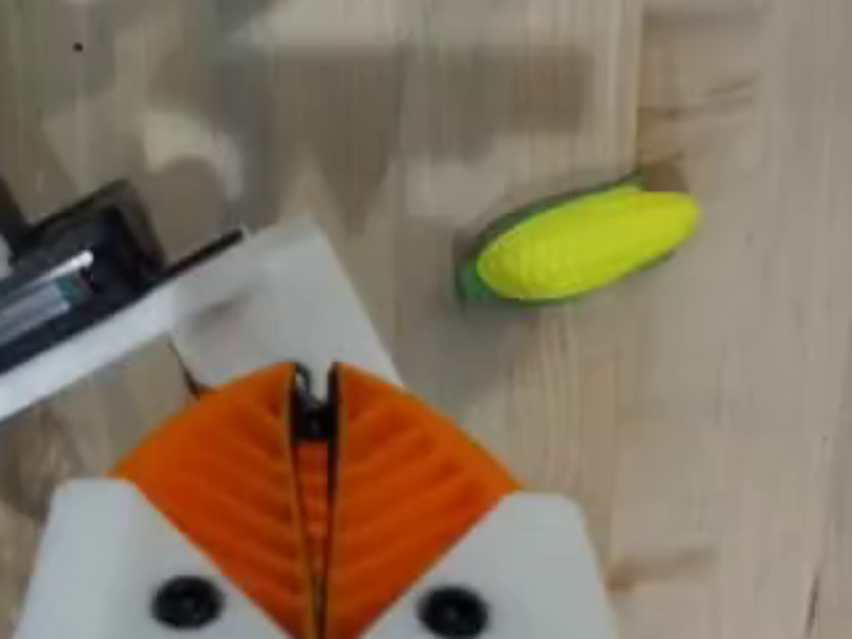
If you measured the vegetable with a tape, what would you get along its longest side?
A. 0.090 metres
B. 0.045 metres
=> A
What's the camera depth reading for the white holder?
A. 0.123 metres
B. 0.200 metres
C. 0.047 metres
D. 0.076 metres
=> B
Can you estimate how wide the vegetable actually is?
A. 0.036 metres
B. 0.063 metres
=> A
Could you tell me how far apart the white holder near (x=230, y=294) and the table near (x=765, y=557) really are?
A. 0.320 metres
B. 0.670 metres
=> A
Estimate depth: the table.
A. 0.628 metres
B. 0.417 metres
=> B
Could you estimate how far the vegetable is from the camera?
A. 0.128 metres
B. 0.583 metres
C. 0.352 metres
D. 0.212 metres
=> C
